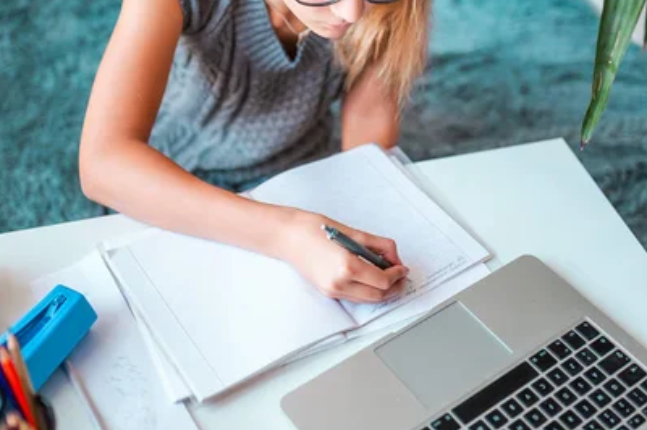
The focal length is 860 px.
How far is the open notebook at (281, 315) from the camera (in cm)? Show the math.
Endpoints: (154, 339), (447, 212)
Physical size ≈ 29.6 cm
Size in the image = sqrt((447 - 154)^2 + (339 - 212)^2) = 319 px
Distance = focal length * physical size / size in the image = 860 * 29.6 / 319 = 79.8 cm
